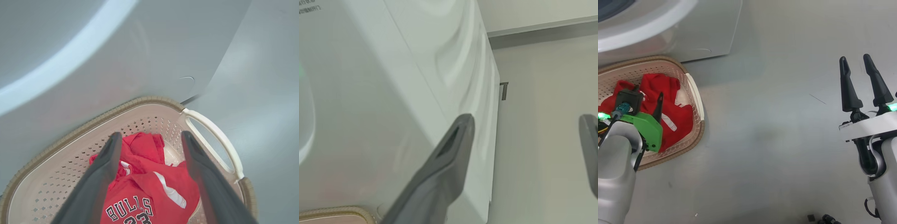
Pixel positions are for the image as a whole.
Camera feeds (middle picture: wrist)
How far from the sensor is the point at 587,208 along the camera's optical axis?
411mm

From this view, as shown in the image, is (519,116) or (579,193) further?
(519,116)

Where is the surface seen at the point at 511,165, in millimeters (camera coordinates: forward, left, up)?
(530, -125, -108)

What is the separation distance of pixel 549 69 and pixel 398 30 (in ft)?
1.83

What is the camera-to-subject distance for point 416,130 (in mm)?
290

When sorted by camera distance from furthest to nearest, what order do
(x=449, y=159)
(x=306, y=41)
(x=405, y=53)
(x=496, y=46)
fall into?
(x=496, y=46), (x=405, y=53), (x=306, y=41), (x=449, y=159)

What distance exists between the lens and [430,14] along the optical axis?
1.092ft

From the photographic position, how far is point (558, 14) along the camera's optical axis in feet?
2.41

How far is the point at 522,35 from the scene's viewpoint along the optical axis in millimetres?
904

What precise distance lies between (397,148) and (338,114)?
67 mm

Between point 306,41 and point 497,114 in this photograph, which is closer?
point 306,41

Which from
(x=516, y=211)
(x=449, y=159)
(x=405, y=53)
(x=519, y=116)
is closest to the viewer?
(x=449, y=159)

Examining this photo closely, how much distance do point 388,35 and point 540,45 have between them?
68.3cm

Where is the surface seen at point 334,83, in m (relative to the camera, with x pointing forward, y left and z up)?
(0.259, 0.096, 0.025)

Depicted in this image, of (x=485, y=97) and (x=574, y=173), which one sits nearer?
(x=574, y=173)

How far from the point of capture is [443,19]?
0.37 metres

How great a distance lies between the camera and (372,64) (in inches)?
9.35

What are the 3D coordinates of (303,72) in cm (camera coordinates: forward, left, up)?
(25.7, 11.9, 3.3)

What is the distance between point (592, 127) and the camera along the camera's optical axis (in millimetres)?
89

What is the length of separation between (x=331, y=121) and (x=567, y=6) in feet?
2.24

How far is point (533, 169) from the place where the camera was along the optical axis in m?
0.50

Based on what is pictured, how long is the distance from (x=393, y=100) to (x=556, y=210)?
1.086 feet

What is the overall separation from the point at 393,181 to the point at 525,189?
0.789 ft
